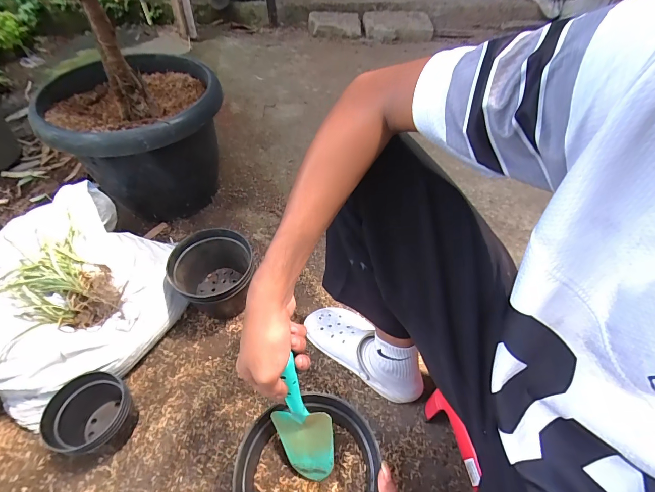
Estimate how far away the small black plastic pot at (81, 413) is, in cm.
60.7
